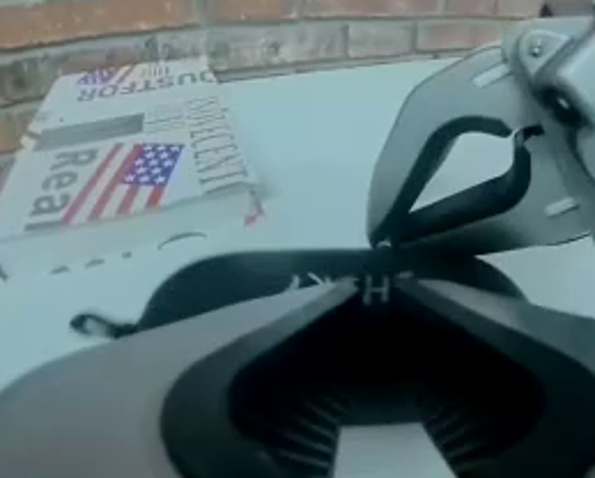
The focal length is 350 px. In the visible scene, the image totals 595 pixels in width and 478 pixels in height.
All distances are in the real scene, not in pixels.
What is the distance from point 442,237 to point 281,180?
14.3 cm

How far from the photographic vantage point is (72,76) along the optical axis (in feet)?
1.069

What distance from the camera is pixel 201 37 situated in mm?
352

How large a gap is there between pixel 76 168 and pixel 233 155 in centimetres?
10.7

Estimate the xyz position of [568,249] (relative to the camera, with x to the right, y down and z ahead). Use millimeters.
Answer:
(182, 20, 202)

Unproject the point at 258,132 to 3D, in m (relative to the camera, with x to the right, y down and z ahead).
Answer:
(-0.039, -0.097, 0.316)

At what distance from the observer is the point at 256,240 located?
227 millimetres

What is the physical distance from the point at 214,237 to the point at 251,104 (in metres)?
0.192

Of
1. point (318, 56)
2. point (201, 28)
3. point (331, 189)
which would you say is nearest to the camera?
point (331, 189)

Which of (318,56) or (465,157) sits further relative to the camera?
(318,56)

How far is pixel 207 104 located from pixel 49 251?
0.165m

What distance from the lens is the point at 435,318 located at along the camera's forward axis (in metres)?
0.095

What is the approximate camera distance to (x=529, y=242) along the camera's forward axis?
0.442ft

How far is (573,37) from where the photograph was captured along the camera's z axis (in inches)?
2.99

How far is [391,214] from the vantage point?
0.167 meters

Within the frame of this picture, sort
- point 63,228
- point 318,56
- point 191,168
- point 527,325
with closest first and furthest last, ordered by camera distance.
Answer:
point 527,325 → point 63,228 → point 191,168 → point 318,56

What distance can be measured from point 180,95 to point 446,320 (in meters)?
0.293

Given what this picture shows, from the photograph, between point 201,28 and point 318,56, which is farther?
point 318,56

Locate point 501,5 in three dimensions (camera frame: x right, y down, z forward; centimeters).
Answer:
(35.4, -38.7, 43.7)

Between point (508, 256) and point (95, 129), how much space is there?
0.314 meters

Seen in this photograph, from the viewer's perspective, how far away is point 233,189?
0.211 meters

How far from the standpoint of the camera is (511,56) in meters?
0.099

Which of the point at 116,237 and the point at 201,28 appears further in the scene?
the point at 201,28
